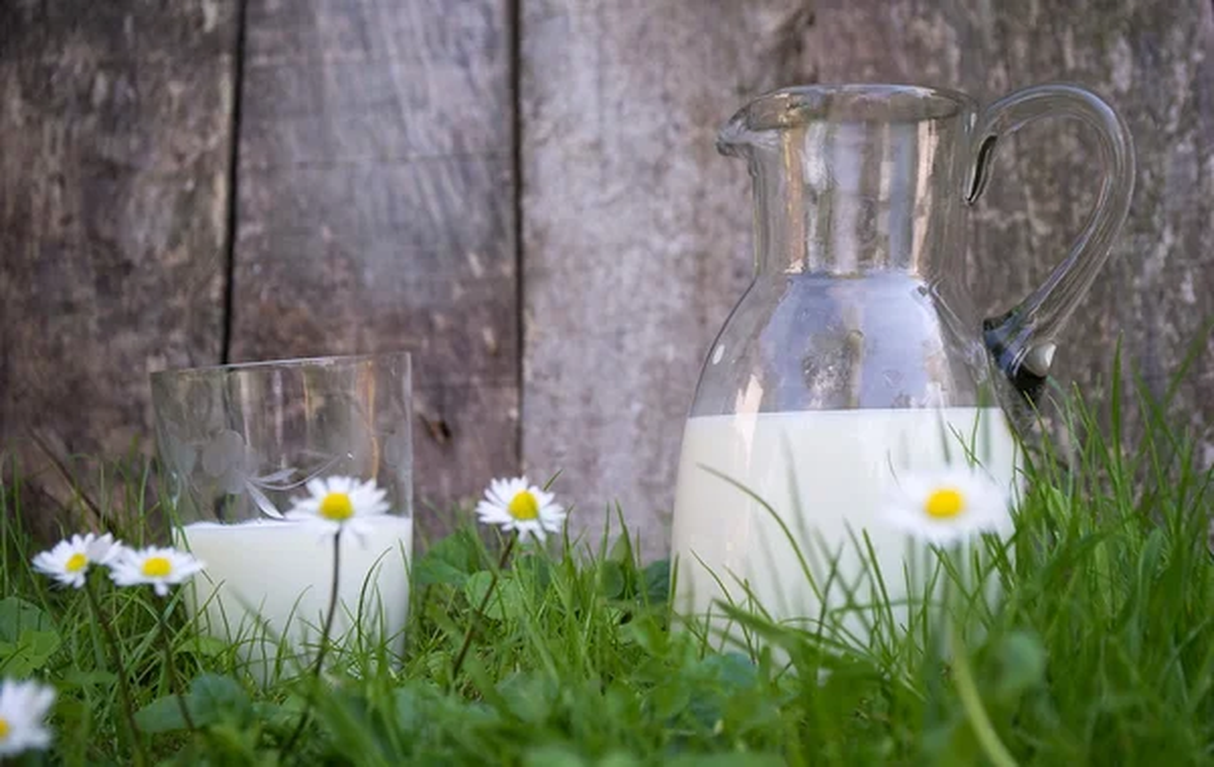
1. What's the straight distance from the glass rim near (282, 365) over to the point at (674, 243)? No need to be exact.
0.24 metres or so.
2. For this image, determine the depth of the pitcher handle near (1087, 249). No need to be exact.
0.62 metres, roughly.
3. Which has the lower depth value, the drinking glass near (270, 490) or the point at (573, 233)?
It's the drinking glass near (270, 490).
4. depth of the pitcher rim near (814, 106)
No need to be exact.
0.60 metres from the camera.
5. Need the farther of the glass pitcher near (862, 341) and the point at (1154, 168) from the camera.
That would be the point at (1154, 168).
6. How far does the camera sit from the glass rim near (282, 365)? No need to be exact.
0.63 metres from the camera.
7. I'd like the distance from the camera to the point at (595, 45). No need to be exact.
It's 0.83 metres away.
